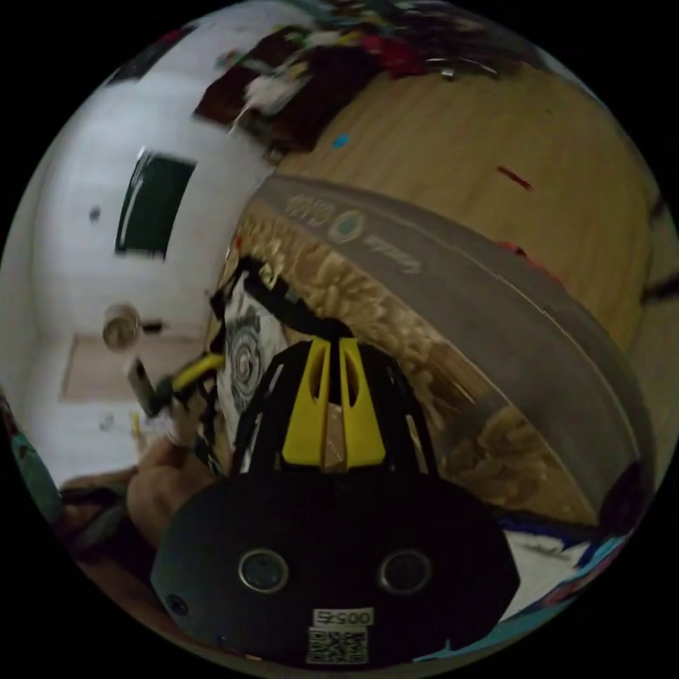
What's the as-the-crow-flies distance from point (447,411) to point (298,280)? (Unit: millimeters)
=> My estimate is 355 mm.
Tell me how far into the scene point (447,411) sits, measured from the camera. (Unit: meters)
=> I'd say 0.215 m.
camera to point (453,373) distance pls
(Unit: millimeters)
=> Somewhere near 214 mm.
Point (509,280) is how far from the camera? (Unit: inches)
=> Roughly 6.9 in from the viewpoint.
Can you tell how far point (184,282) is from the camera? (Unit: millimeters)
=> 2077 mm, roughly.
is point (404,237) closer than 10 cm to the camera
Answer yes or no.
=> No
